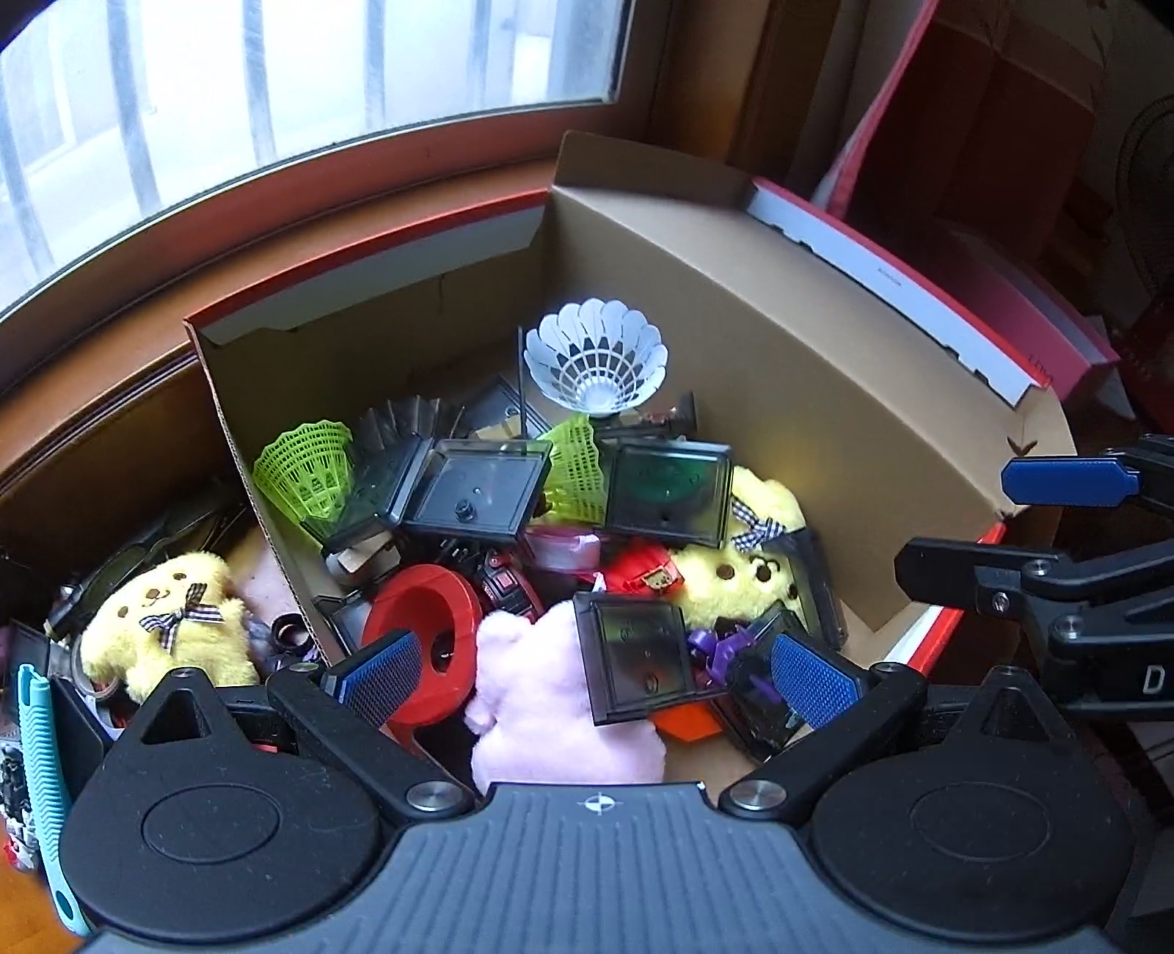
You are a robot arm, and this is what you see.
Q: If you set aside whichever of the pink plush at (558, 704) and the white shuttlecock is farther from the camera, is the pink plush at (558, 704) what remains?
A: yes
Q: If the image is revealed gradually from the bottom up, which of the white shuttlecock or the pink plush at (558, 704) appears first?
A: the pink plush
